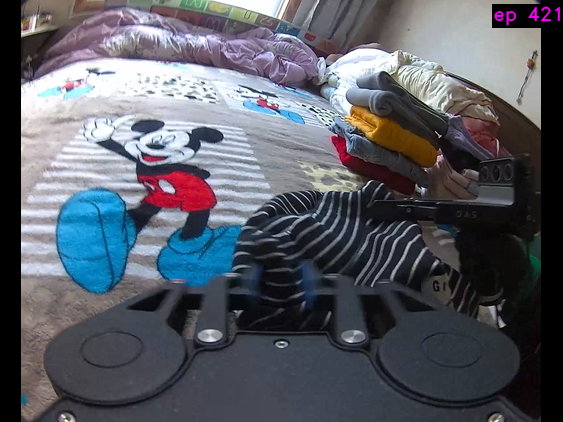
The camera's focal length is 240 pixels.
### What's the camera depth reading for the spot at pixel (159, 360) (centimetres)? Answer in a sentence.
The distance from the camera to the spot at pixel (159, 360) is 4.7 cm.

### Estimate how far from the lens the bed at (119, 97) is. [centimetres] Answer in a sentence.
From where the picture was taken, the bed at (119, 97) is about 42.5 cm away.

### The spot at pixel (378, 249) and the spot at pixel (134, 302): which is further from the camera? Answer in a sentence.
Between the spot at pixel (378, 249) and the spot at pixel (134, 302), the object deeper in the scene is the spot at pixel (378, 249).

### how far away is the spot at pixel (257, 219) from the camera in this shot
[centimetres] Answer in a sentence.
The camera's distance to the spot at pixel (257, 219) comes out to 20.5 cm.

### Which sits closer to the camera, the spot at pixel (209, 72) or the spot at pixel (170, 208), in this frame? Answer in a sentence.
Between the spot at pixel (209, 72) and the spot at pixel (170, 208), the one closer to the camera is the spot at pixel (170, 208).

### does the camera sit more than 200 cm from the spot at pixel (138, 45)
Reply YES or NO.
NO

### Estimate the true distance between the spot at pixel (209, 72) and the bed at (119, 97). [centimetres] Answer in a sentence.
A string stretched from the spot at pixel (209, 72) to the bed at (119, 97) would measure 60.1 cm.

